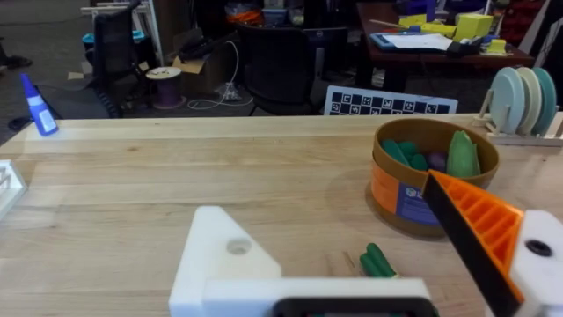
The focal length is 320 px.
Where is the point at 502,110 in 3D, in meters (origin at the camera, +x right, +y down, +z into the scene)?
(0.386, -0.088, 0.553)

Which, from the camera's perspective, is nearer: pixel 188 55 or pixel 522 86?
pixel 522 86

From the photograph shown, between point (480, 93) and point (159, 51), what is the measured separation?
2902 mm

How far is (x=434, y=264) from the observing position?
353 mm

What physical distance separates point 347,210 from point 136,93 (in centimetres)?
274.8

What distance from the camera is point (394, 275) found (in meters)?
0.32

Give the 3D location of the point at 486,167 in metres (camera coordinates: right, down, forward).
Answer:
(0.243, 0.007, 0.376)

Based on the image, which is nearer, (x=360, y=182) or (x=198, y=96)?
(x=360, y=182)

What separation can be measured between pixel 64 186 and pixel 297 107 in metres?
1.33

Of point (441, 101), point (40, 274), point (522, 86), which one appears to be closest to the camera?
point (40, 274)

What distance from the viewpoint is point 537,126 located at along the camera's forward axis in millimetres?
542

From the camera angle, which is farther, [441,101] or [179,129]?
[441,101]

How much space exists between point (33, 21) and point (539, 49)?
5580 millimetres

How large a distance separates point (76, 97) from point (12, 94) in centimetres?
210.4

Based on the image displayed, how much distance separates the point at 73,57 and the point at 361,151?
3936 mm

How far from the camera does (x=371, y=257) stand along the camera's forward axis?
33.6 cm

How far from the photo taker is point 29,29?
4.58 meters

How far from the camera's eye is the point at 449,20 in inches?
70.33

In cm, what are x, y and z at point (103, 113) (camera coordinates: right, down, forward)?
(-79.3, -21.9, 144.6)

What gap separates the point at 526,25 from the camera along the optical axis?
10.533 ft

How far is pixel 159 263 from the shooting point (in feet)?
1.17

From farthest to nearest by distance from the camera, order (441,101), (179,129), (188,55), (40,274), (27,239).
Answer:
(188,55)
(441,101)
(179,129)
(27,239)
(40,274)

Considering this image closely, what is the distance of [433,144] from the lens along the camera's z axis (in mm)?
439
